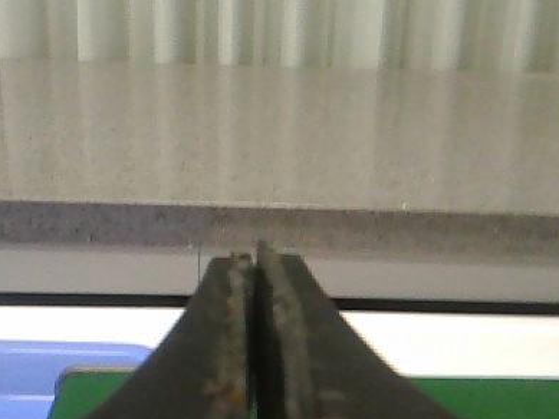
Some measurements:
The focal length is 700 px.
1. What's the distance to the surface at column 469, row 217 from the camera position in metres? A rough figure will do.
0.59m
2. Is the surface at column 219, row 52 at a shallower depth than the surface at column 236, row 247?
No
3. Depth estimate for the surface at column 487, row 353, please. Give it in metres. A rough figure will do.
0.56m
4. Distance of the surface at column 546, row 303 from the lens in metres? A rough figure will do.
0.63m
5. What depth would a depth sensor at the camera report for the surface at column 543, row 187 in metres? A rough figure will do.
0.64m
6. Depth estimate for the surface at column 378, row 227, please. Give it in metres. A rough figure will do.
0.59m
